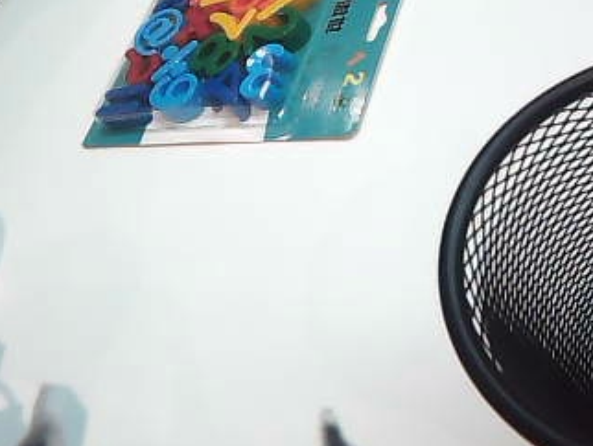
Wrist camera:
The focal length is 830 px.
(1) gripper pushed 6 centimetres where it points... still short of the container seen at x=531, y=227? Return a boolean.
Solution: True
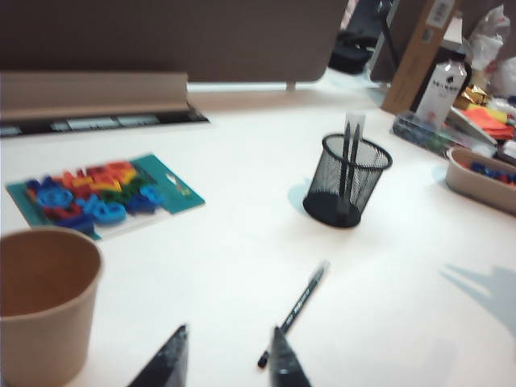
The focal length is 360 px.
(2) gripper pushed 10 centimetres where it points... still short of the pen seen at x=297, y=304? Return a boolean.
Solution: True
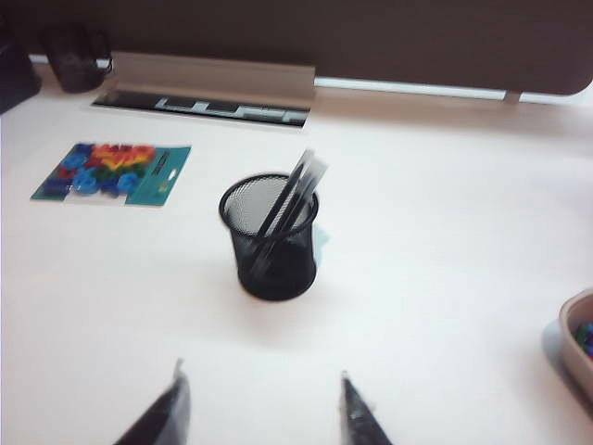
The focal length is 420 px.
(3) gripper pushed 20 centimetres where it points... still short of the bowl seen at x=578, y=348? Return a boolean.
Solution: False
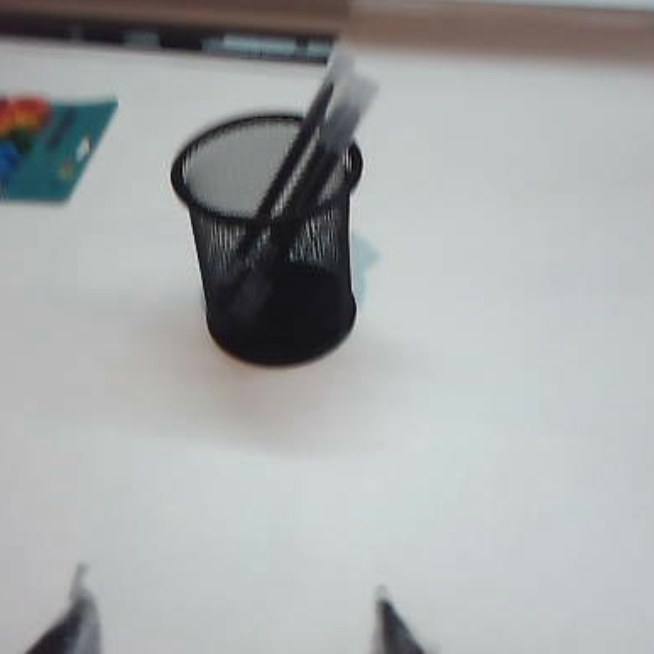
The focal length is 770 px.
(4) gripper pushed 50 centimetres where it points... still short of the pen container seen at x=269, y=249? Return a boolean.
Solution: False
